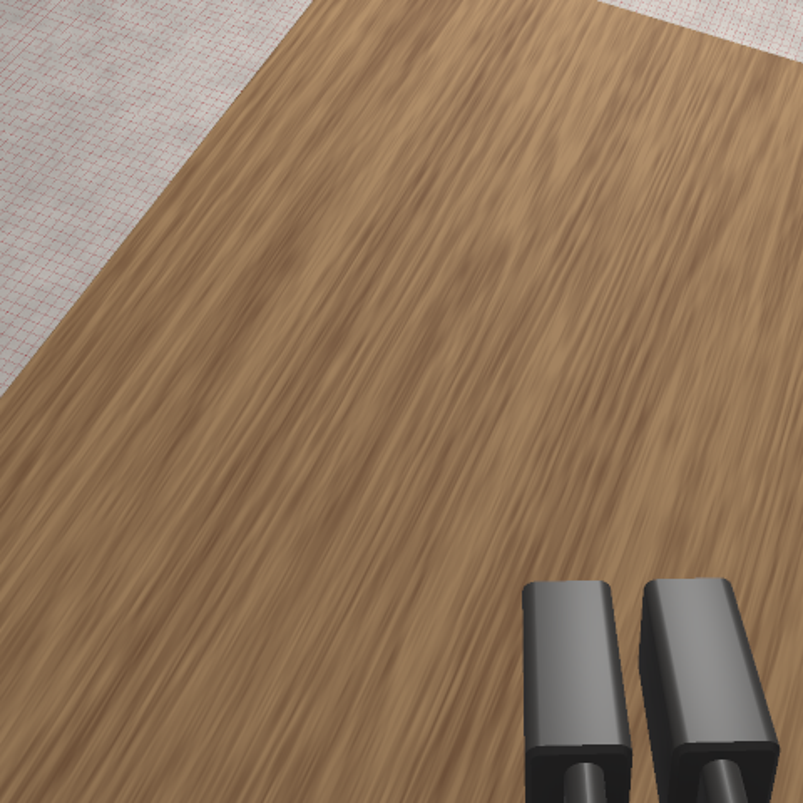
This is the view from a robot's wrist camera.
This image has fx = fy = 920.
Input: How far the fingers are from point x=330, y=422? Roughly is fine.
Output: ~0.25m
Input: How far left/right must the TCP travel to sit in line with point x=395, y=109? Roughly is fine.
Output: 0.06m to the left
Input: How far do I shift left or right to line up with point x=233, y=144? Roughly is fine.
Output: 0.13m to the left
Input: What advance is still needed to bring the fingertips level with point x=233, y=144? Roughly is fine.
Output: ~0.32m
